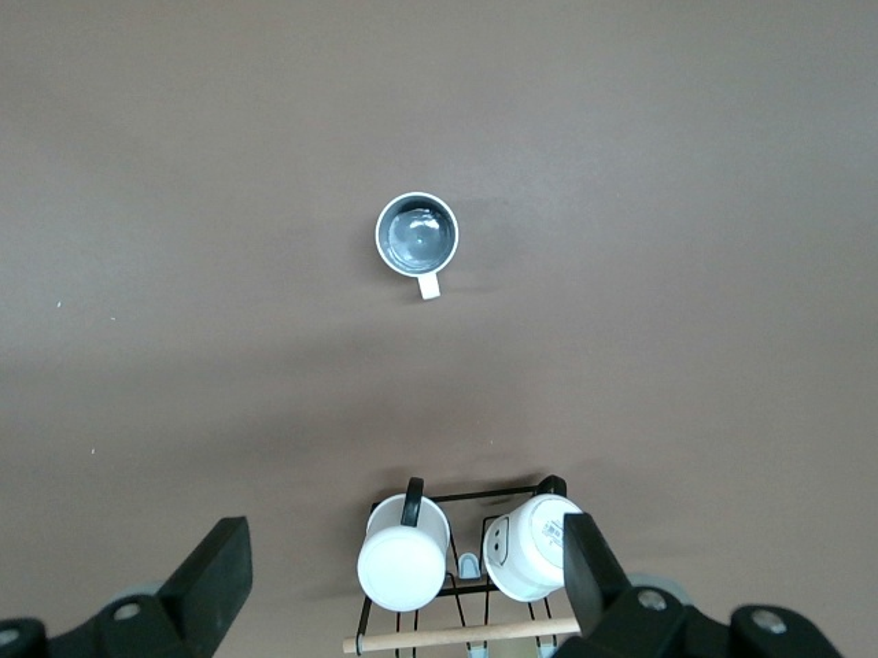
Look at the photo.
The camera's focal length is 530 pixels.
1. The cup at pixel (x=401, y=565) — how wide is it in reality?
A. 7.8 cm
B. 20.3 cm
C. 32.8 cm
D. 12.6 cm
A
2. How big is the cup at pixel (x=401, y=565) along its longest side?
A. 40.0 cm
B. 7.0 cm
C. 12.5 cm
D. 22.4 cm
C
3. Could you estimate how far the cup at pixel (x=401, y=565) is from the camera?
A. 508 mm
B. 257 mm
A
